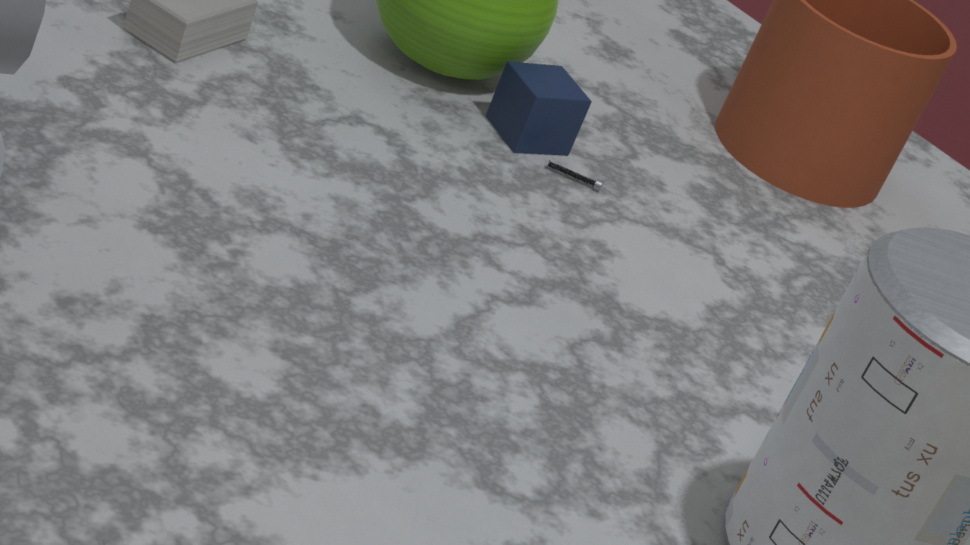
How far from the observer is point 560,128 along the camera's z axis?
0.726 meters

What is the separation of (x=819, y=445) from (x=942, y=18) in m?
2.847

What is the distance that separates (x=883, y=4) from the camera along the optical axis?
811 millimetres

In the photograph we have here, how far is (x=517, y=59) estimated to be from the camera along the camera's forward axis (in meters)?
0.741

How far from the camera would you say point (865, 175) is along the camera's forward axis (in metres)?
0.780

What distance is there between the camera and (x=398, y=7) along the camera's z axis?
0.727 meters

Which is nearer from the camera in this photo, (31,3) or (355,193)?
(31,3)

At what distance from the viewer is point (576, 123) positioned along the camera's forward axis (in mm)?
728

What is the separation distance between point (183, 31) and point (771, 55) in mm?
253

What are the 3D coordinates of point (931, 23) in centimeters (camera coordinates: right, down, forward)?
(19.7, -11.0, 79.6)

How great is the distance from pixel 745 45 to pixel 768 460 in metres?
0.405

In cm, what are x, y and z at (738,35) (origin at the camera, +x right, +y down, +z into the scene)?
(12.8, -12.0, 91.1)

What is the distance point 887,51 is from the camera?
2.438ft

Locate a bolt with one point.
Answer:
(577, 175)

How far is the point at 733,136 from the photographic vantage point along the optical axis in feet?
2.597

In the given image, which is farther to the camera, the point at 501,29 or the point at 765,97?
the point at 765,97

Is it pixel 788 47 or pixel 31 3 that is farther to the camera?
pixel 788 47

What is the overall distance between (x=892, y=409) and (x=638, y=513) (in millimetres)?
96
